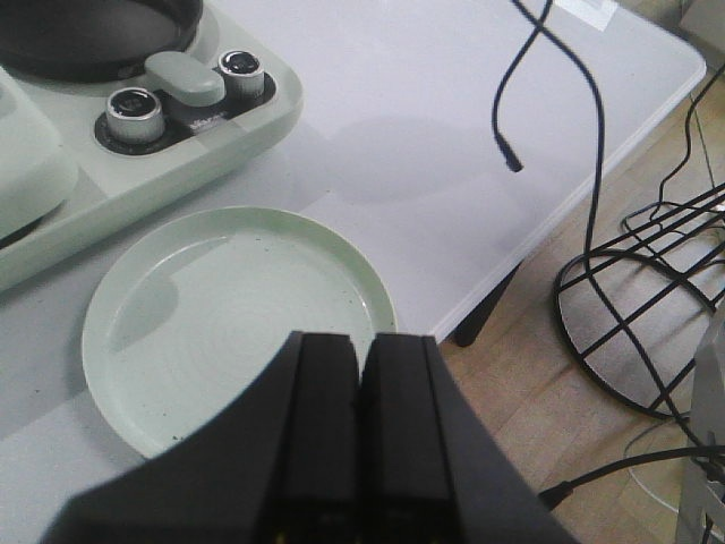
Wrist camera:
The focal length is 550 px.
For this image, is the surface at (113, 79) less than 0.26 meters away from the camera?
A: No
B: Yes
A

The surface at (62, 246) is how far from the camera?
A: 0.33 meters
B: 0.10 meters
C: 0.18 meters
D: 0.05 meters
A

Along the viewing direction, how far away is the surface at (323, 272)?
A: 0.23 meters
B: 0.67 meters
C: 0.39 meters
C

Work out how far the surface at (509, 493) is from the camera's viewpoint.
A: 0.05 meters
B: 0.07 meters
B

Tell me the distance from the camera to the surface at (399, 504).
A: 0.04 meters
B: 0.03 meters
C: 0.07 meters
C

depth of the surface at (666, 434)
A: 1.25 meters
B: 0.74 meters
C: 2.11 meters
A

Please determine how far apart the surface at (509, 493) and the surface at (549, 391) are.
A: 0.31 meters
B: 0.80 meters
C: 1.29 meters
D: 0.49 meters
C

